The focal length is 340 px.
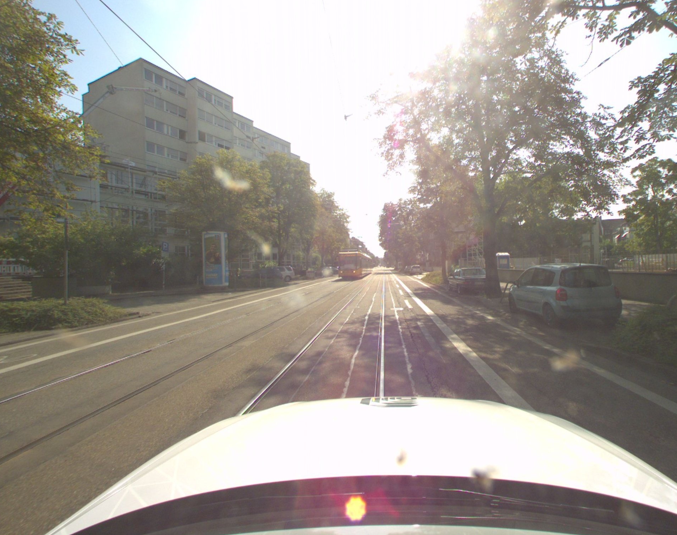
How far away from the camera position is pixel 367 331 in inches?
306

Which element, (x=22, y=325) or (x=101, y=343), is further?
(x=22, y=325)

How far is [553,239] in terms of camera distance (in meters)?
47.9

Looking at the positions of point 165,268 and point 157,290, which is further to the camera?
point 165,268

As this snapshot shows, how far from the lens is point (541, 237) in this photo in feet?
141

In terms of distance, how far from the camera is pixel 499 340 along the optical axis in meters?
6.56

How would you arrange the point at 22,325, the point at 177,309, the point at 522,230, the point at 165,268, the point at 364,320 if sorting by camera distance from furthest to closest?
the point at 522,230, the point at 165,268, the point at 177,309, the point at 22,325, the point at 364,320

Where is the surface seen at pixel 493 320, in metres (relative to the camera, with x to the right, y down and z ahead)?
(4.24, 1.44, 8.89)

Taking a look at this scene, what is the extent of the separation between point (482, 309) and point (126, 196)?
36.6 meters

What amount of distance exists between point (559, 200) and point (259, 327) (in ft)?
45.8

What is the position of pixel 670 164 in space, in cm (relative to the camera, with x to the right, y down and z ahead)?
(516, -158, 470)

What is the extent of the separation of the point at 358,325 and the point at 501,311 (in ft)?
17.8

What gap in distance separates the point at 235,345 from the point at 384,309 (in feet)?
18.3

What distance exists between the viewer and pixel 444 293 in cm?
1790

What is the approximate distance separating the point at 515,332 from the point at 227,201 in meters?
26.0

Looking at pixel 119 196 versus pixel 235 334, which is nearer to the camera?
pixel 235 334

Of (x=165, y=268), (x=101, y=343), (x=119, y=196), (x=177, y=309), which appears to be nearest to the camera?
(x=101, y=343)

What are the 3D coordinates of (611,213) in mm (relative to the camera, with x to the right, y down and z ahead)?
(8808, -1718, 10015)

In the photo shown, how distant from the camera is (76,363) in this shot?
6.28 metres

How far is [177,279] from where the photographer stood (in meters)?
28.2

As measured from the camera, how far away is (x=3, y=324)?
9.99 meters

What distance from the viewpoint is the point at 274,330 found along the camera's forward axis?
8342 mm

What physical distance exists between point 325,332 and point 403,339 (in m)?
1.91
